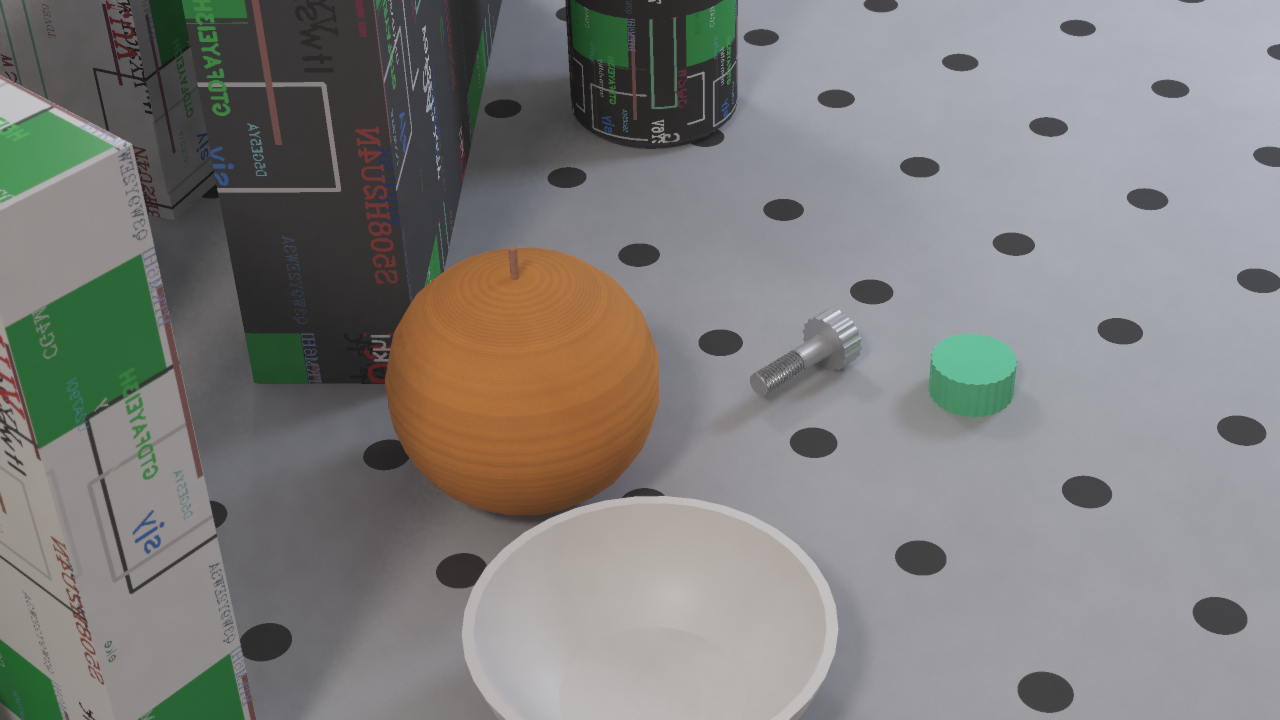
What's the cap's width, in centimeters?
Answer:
approx. 2.6 centimeters
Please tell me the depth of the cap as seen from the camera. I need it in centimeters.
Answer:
approx. 61.0 centimeters
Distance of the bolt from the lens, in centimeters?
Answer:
approx. 62.4 centimeters
